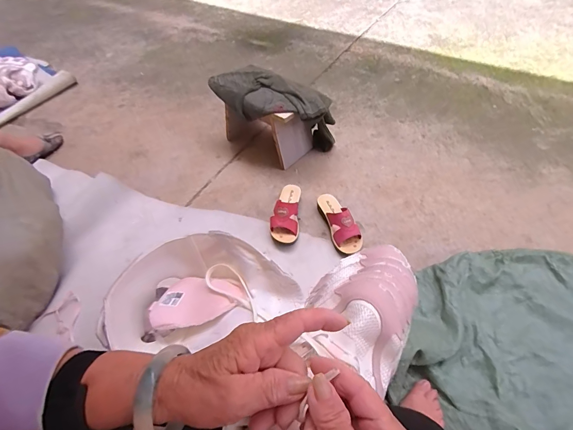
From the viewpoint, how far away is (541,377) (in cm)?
73.1

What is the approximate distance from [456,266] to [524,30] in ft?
5.960

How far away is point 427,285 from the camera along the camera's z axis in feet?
2.840

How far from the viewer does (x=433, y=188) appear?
3.686ft

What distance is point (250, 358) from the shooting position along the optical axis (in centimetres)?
22.1

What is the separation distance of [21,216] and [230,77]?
2.447 ft

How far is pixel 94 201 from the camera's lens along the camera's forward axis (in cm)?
104.6

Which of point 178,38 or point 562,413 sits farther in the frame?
point 178,38

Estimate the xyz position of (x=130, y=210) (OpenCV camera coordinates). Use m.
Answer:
(-0.505, -0.016, 1.057)

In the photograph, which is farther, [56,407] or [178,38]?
[178,38]

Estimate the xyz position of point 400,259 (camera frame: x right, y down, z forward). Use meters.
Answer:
(0.164, 0.063, 0.470)

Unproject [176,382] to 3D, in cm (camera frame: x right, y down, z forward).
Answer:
(-7.3, 11.1, 21.6)

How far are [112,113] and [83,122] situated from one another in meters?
0.124

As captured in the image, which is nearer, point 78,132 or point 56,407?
point 56,407

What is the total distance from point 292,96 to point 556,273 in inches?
35.82

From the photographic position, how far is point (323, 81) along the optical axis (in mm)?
1573

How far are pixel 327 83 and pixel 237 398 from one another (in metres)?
1.559

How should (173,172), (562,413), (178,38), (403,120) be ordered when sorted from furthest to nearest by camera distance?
(178,38) → (403,120) → (173,172) → (562,413)

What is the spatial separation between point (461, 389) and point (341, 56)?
62.10 inches

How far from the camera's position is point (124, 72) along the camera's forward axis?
5.468 ft

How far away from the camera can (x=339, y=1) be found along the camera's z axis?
89.30 inches

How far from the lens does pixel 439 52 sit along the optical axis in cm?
175.3

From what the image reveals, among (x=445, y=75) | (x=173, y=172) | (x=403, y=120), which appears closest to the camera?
(x=173, y=172)
